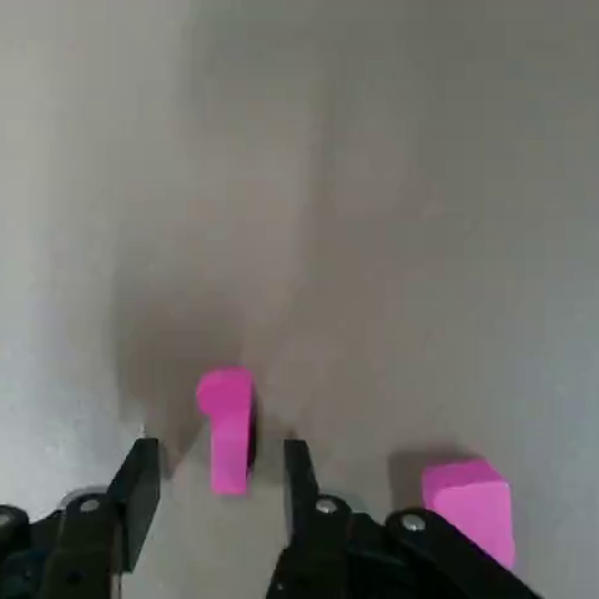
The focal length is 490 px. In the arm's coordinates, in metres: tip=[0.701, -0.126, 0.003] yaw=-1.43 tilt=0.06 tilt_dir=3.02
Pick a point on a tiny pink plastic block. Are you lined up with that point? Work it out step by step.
Tiny pink plastic block: pixel (225, 387)
Spot straight below the gripper: (222, 463)
Gap right in the image ≈ 0.002 m
Gap up in the image ≈ 0.028 m
Image right, in the arm's axes = (cos(yaw), sin(yaw)) = (cos(-1.43), sin(-1.43)) = (0.140, -0.990)
Image up, in the arm's axes = (-sin(yaw), cos(yaw)) = (0.990, 0.140)
Move = gap right * image right + gap up * image up = 0.002 * (0.140, -0.990) + 0.028 * (0.990, 0.140) = (0.028, 0.002) m
Goal = tip + move = (0.701, -0.126) + (0.028, 0.002) = (0.729, -0.124) m
Length of the move = sqrt(0.028^2 + 0.002^2) = 0.028 m
Lined up (within 0.02 m)? 0.028 >= 0.02, so no
